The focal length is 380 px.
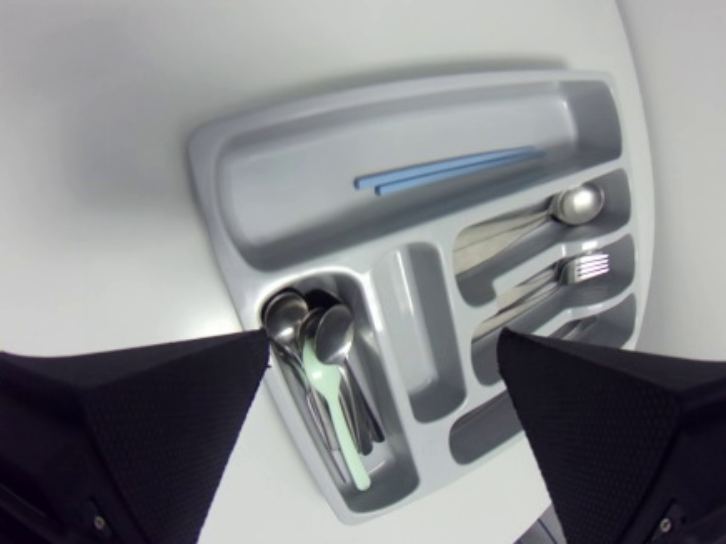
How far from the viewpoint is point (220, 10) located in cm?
18.2

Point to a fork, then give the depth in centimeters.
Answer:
[580,270], 33.1 centimeters

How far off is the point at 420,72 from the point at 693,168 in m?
0.449

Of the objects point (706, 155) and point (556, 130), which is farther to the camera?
point (706, 155)

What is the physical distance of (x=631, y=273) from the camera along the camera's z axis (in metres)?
0.316

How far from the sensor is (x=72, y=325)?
0.576ft

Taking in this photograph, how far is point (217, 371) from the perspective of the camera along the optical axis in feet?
0.263

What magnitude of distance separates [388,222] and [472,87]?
101 mm

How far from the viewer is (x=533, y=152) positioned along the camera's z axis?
302mm

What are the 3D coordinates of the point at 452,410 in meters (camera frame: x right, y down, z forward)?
(0.061, 0.097, 0.247)

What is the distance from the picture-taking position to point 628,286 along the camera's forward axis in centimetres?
31.1

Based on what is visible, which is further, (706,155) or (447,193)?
(706,155)

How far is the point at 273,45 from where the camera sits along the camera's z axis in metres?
0.201

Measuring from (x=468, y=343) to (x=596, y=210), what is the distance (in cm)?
20.5

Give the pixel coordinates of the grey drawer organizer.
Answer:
(228, 197)

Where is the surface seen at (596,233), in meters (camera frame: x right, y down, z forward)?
(0.212, -0.032, 0.296)

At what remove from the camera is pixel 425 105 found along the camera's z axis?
0.234m

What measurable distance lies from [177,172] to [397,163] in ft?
0.465

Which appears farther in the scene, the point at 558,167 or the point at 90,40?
the point at 558,167
